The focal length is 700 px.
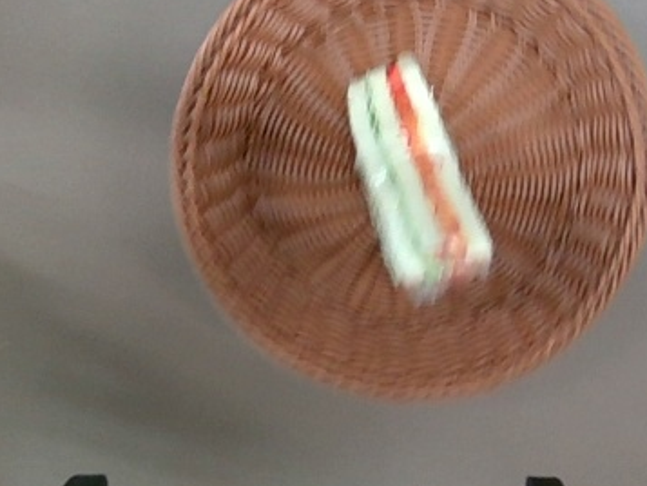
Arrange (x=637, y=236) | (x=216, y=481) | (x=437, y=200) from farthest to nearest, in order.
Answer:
(x=216, y=481)
(x=637, y=236)
(x=437, y=200)

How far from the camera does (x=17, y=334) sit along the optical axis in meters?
0.552

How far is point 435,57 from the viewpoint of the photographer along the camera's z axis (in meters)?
0.442

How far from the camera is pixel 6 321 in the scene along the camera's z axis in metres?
0.550

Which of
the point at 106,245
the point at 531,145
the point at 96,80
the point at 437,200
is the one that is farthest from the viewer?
the point at 106,245

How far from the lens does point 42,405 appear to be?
0.569 meters

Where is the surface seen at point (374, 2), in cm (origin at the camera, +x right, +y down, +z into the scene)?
(3.2, -14.6, 43.1)

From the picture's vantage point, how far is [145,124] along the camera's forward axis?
490 mm

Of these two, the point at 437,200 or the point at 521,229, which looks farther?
the point at 521,229

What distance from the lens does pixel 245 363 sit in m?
0.537

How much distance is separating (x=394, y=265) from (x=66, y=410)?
33.8cm

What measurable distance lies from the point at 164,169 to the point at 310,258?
0.392 ft

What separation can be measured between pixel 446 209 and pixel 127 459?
14.29 inches

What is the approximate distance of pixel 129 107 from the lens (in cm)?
48.8

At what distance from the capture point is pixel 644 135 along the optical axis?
0.398 m

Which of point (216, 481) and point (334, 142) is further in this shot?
point (216, 481)

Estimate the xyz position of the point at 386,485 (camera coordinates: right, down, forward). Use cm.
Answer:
(5.1, 19.4, 55.6)

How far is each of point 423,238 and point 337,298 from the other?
0.149 m

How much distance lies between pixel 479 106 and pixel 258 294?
7.45 inches

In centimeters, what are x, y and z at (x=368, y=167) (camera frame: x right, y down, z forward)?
(2.6, -4.2, 39.6)

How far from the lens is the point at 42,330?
1.801 ft

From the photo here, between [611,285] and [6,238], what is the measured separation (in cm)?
42.4

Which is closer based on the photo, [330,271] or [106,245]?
[330,271]
